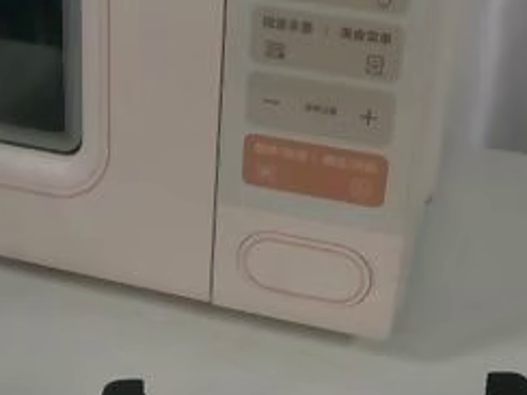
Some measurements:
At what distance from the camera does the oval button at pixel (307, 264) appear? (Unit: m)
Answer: 0.355 meters
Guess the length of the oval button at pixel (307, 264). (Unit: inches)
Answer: 2.2 inches
